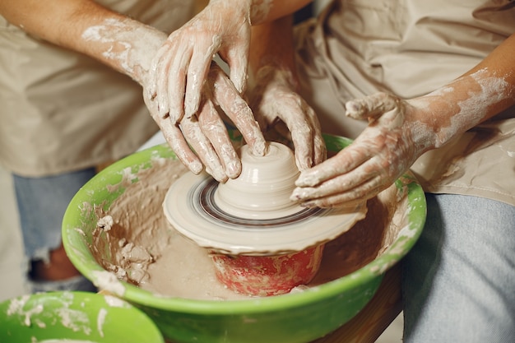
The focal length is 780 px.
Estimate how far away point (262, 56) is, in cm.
121.3
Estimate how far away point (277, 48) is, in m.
1.218
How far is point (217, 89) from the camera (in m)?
0.979
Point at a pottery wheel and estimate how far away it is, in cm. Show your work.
Location: (255, 213)
Edges: (163, 203), (362, 218)
Apparent size = sqrt((362 - 163)**2 + (218 - 203)**2) = 200 px
Physical size ~ 24.0 cm
Distance from the camera = focal length * physical size / apparent size = 780 * 24.0 / 200 = 93.6 cm
